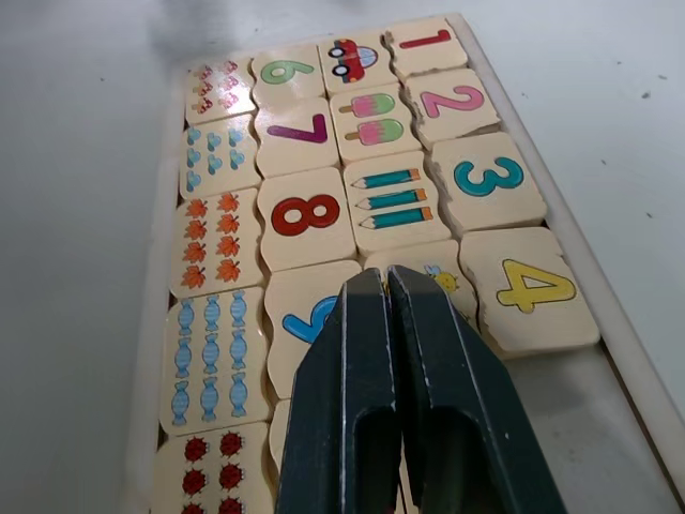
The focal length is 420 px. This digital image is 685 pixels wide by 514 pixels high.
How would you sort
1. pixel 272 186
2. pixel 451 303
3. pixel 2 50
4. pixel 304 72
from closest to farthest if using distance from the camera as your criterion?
pixel 451 303 → pixel 272 186 → pixel 304 72 → pixel 2 50

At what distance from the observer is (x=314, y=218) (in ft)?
0.423

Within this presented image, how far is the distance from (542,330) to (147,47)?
0.688ft

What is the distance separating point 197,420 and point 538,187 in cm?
11.7

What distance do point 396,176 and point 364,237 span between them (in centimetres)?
2.5

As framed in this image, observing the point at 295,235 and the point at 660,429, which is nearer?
the point at 660,429

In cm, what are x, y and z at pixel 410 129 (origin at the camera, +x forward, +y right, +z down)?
(14.4, 2.4, -4.3)

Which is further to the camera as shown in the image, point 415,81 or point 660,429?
point 415,81

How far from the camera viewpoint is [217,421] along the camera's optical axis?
0.334 feet

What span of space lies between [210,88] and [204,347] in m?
0.112

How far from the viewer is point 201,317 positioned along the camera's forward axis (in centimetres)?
11.7

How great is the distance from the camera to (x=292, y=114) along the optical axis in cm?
15.5

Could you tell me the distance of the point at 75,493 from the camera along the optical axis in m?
0.100

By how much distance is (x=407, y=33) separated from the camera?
172 mm

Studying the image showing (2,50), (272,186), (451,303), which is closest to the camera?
(451,303)

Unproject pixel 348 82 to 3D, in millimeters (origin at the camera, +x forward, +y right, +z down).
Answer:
(160, 3, -66)

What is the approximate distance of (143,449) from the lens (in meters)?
0.102

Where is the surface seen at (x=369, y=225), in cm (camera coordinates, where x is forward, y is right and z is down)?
(12.5, 0.8, -0.9)

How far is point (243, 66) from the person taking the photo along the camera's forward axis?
176 mm

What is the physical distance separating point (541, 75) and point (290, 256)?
11.8cm

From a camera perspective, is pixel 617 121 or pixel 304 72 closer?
pixel 617 121

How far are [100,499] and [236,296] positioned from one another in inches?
2.30

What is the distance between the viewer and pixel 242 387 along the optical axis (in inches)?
4.14
